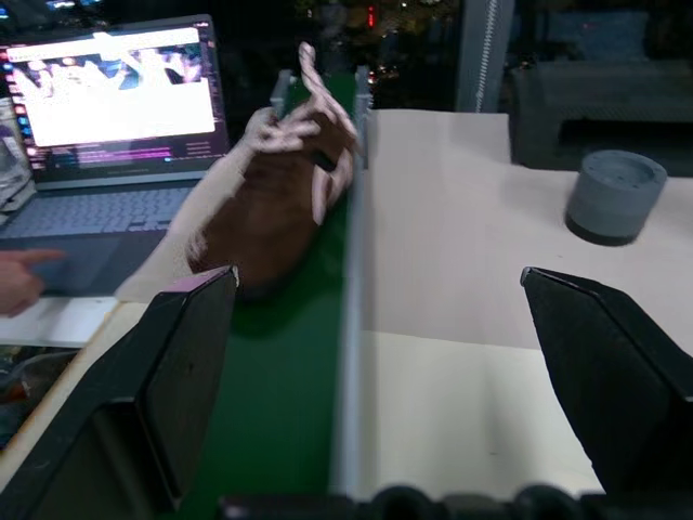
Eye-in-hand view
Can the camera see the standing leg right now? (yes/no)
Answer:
no
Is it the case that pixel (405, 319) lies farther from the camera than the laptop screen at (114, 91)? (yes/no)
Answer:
no
